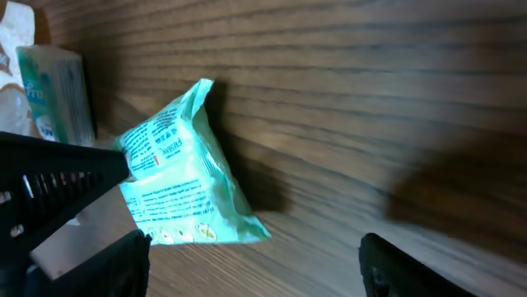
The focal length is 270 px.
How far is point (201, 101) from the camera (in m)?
0.12
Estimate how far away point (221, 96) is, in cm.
13.3
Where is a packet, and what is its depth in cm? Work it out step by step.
Location: (185, 186)
Opposite edges: (158, 112), (207, 243)
Size in the image = sqrt((207 - 158)**2 + (243 - 112)**2) = 140 px
Physical size ~ 7.1 cm
Depth = focal length * physical size / size in the image = 270 * 7.1 / 140 = 13.7 cm
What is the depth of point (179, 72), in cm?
14.5
